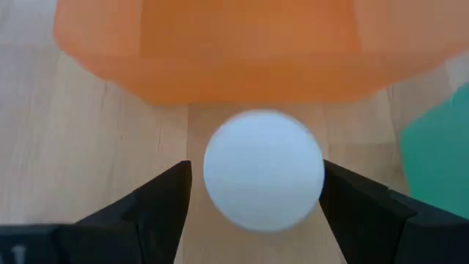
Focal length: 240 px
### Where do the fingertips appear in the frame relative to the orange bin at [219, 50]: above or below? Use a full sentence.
The fingertips appear below the orange bin at [219, 50] in the frame.

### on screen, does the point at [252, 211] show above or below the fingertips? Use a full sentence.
The point at [252, 211] appears below the fingertips in the frame.

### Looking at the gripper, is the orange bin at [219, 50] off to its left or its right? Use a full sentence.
To center on the orange bin at [219, 50], the arm must translate left.

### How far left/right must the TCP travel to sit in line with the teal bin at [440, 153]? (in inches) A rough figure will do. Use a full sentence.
Relative to the jaws, the side-to-side position of the teal bin at [440, 153] is 4 inches right.

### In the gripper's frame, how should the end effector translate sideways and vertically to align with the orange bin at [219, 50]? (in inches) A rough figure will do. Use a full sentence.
In the gripper frame, pointing the fingers straight at the orange bin at [219, 50] calls for a shift of 1 inch left and 2 inches up.

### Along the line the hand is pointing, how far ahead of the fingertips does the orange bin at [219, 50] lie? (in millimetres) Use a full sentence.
The axial distance from the jaws to the orange bin at [219, 50] is 86 millimetres.

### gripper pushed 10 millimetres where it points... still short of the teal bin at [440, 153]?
Yes.

